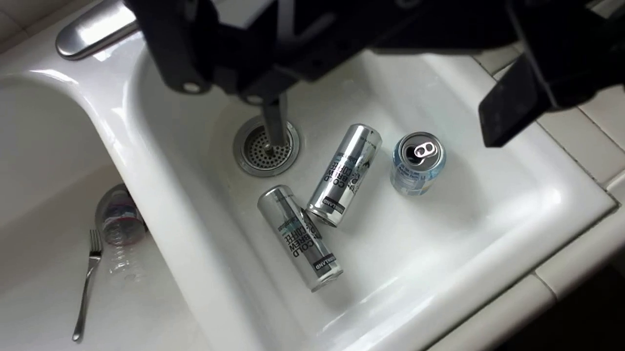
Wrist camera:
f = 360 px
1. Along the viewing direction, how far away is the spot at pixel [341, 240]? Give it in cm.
42.6 cm.
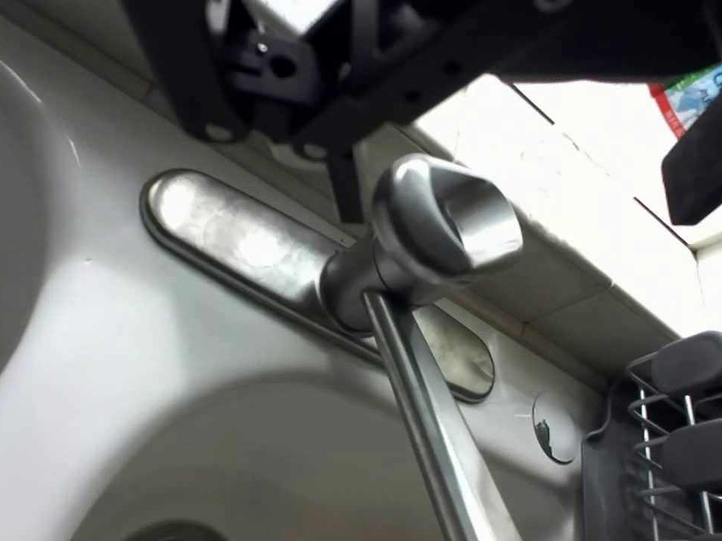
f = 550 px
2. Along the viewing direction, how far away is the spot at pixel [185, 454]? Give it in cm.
21.7 cm.
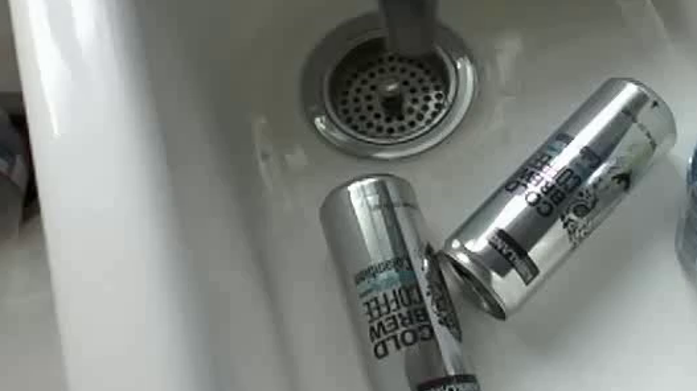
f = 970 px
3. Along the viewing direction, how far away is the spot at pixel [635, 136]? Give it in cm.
39.0 cm.
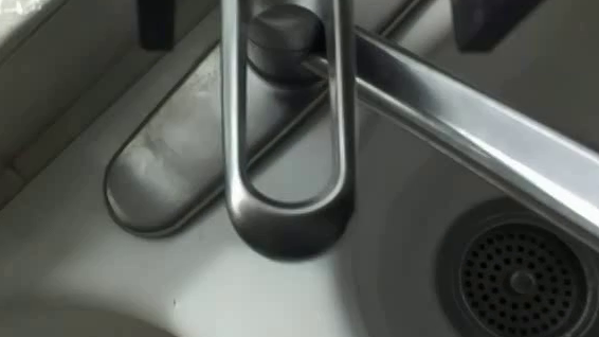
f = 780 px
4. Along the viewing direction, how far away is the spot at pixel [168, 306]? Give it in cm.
33.2 cm.
